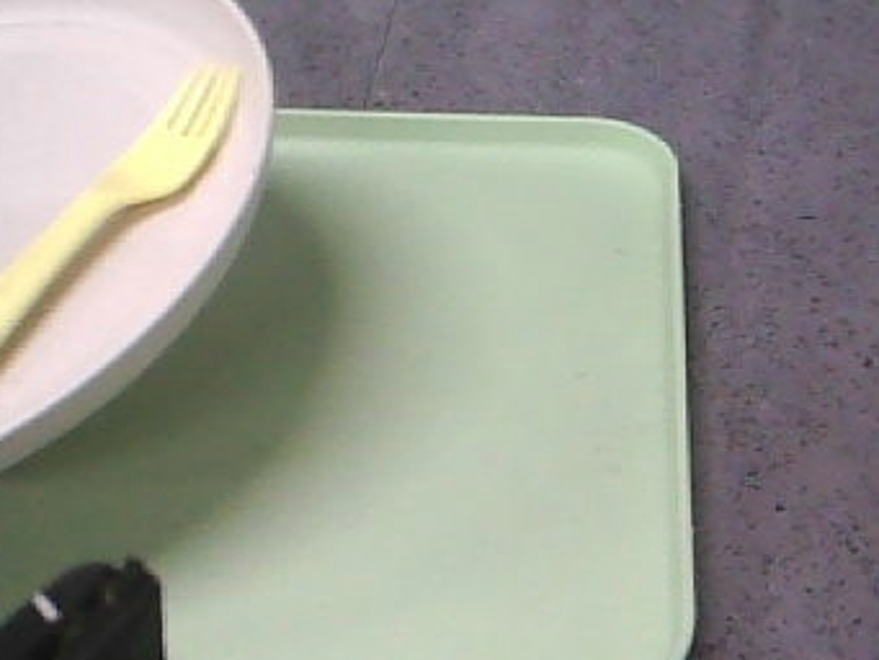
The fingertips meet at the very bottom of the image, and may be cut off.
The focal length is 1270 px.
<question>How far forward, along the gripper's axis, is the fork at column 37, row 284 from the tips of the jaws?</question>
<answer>That'd be 25.8 cm.</answer>
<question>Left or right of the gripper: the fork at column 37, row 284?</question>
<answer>The fork at column 37, row 284? left.</answer>
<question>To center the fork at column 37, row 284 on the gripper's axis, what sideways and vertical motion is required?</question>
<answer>Shift 13.9 cm left and 5.9 cm down.</answer>
